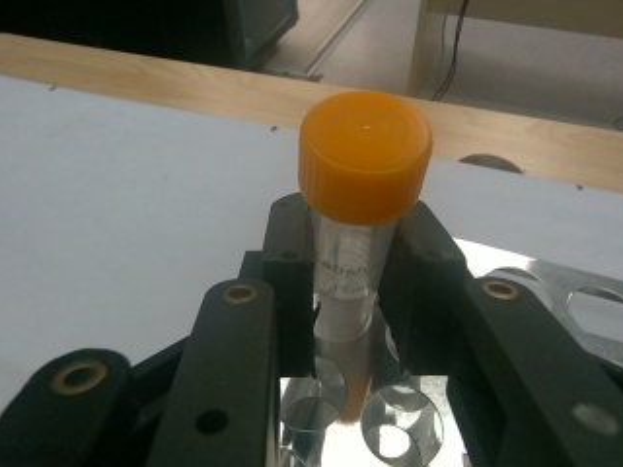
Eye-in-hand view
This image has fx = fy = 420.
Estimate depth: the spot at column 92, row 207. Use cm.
26
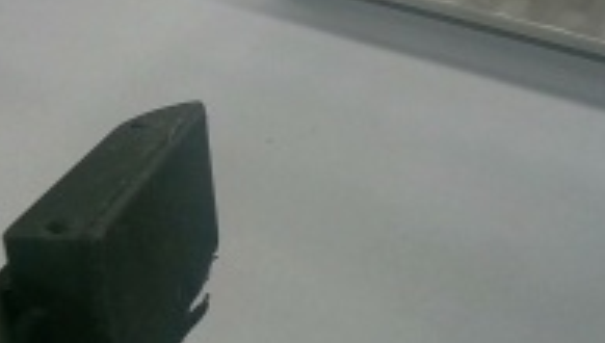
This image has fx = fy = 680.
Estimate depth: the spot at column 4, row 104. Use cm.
26
